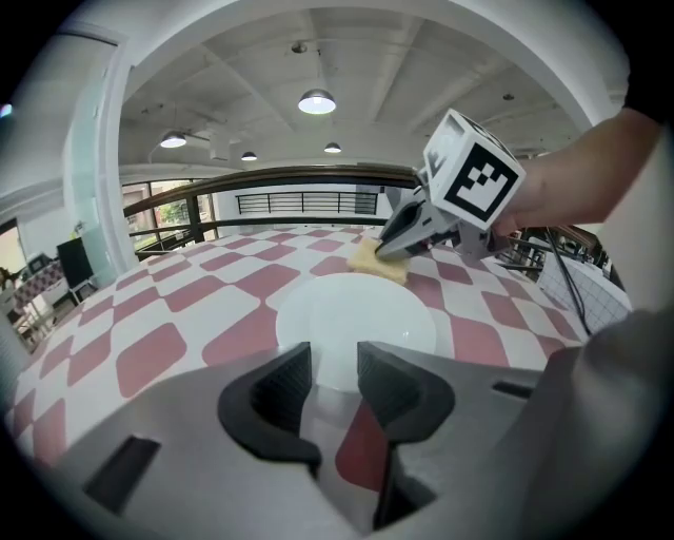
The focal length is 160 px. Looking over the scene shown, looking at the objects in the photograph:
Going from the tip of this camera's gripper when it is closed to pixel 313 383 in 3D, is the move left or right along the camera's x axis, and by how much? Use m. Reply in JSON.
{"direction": "left", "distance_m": 0.025}

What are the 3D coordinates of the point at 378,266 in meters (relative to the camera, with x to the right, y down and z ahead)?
(0.063, 0.000, 0.221)

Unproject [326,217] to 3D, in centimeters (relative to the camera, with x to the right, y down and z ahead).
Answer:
(-3.4, -21.6, 69.1)

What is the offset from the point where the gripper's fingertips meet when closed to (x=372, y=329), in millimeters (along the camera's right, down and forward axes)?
(28, 7, 32)

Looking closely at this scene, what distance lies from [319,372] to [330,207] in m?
5.87

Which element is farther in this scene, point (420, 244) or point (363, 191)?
point (363, 191)

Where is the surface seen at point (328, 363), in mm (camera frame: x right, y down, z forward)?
(-5, 74, 109)

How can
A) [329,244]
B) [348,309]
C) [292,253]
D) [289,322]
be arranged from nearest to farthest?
1. [289,322]
2. [348,309]
3. [292,253]
4. [329,244]

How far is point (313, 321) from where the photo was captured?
5.90 inches

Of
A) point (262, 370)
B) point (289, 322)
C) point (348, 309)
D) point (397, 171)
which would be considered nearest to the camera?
point (262, 370)

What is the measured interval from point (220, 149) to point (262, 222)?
419.6 cm

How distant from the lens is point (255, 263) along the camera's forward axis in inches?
10.59

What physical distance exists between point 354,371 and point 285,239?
0.35 m

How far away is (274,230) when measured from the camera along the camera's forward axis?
487 mm

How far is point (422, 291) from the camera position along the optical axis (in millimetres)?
199

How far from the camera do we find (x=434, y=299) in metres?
0.18

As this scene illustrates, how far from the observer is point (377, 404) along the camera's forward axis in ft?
0.25

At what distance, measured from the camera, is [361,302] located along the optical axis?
0.579ft

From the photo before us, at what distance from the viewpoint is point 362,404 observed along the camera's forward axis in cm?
8.4

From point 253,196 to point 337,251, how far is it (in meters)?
6.45

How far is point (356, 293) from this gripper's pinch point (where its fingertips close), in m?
0.08

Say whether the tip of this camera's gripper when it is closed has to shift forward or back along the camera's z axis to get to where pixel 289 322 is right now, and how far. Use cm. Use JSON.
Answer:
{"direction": "forward", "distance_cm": 3.0}

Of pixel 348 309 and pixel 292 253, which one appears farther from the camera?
pixel 292 253

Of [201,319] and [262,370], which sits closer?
[262,370]

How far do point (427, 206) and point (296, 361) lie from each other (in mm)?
197

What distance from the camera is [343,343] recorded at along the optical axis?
0.420 feet

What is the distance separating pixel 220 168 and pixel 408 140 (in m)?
5.89
